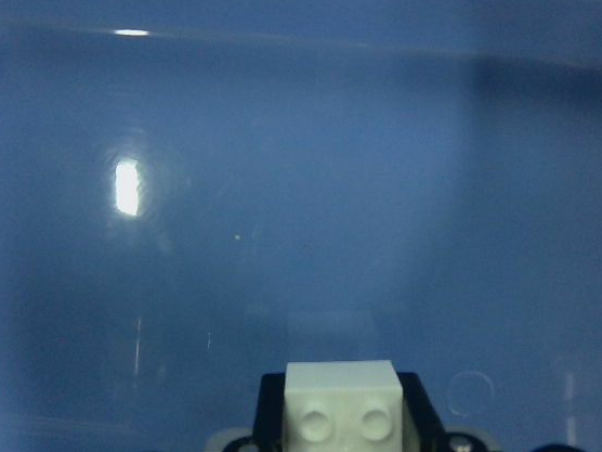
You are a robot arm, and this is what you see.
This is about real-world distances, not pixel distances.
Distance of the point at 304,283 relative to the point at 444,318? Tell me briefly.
Best guess: 47 millimeters.
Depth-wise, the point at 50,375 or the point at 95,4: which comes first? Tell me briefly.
Closer: the point at 95,4
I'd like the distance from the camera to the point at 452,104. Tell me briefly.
About 153 millimeters.
